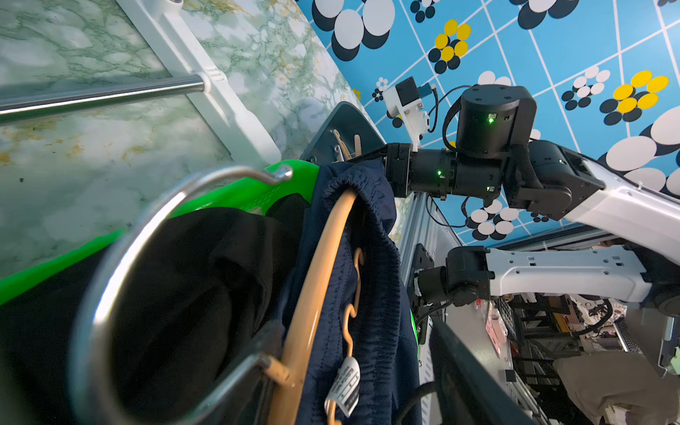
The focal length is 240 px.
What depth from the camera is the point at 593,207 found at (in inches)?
10.18

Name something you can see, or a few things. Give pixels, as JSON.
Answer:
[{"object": "tan wire-hooked hanger", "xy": [313, 287]}]

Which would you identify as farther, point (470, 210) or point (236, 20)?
point (470, 210)

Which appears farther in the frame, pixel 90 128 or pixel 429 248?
pixel 429 248

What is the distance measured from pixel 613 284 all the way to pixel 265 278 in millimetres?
469

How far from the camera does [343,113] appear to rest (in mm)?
444

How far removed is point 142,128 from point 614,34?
0.764 meters

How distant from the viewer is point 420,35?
549mm

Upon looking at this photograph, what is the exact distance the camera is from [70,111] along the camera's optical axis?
0.667 ft

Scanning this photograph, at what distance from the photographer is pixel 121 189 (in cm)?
21.1

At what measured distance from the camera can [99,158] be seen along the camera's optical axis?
207mm

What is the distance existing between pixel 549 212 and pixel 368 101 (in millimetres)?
519

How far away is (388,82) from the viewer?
62.5cm

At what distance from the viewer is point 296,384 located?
0.274 feet

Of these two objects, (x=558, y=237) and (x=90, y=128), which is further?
(x=558, y=237)

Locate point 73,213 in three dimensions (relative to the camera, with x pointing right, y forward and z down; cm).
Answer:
(-21.6, 18.5, 1.0)

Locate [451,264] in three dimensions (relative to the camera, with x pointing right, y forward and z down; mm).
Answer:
(188, 448, 114)

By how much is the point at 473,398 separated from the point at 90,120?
32.5cm
